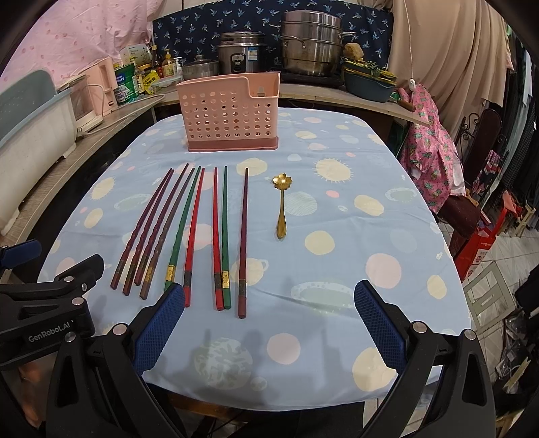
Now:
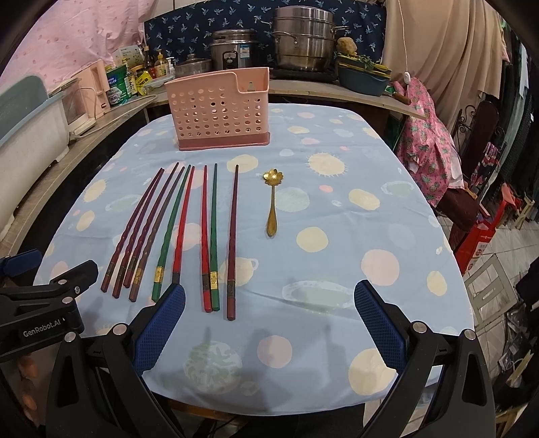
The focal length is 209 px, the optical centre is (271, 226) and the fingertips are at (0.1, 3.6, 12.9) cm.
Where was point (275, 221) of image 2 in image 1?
[285, 224]
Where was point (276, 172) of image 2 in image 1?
[285, 177]
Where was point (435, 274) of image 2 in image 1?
[435, 278]
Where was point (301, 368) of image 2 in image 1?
[308, 365]
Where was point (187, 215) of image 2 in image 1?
[198, 215]
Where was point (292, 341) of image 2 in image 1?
[300, 339]
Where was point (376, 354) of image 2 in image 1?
[376, 354]
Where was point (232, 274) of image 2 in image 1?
[243, 274]
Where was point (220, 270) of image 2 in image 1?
[232, 270]
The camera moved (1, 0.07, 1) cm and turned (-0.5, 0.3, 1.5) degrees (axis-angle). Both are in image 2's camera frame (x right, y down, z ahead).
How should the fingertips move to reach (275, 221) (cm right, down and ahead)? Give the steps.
Same point in image 1: (285, 224)
Lens distortion: small
Without the rotation = (285, 224) rotated by (0.5, -0.3, -1.5) degrees = (284, 222)
Parallax in x = 284 - 275 = 9 px, too small to triangulate
Estimated depth ~ 24.8 cm
Right of the camera ~ 0.6 cm
Down from the camera ~ -0.5 cm
From the fingertips = (right, down, depth) - fingertips = (0.6, -0.5, 24.8) - (0.1, 3.6, 12.9) = (0.5, -4.1, 11.9) cm
Would the fingertips close on that exact spot? no
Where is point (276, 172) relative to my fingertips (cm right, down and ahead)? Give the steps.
Same point in image 1: (285, 177)
Lens distortion: small
Without the rotation = (285, 177) rotated by (0.5, -0.3, -1.5) degrees = (283, 175)
Parallax in x = 283 - 276 = 7 px, too small to triangulate
Estimated depth ~ 30.1 cm
Right of the camera = (x - centre x) * depth / focal length = (276 - 271) * 30.1 / 209 = 0.7 cm
Down from the camera = (y - centre y) * depth / focal length = (172 - 226) * 30.1 / 209 = -7.8 cm
From the fingertips = (right, down, depth) - fingertips = (0.7, -7.8, 30.1) - (0.1, 3.6, 12.9) = (0.6, -11.4, 17.2) cm
Would the fingertips close on that exact spot? no
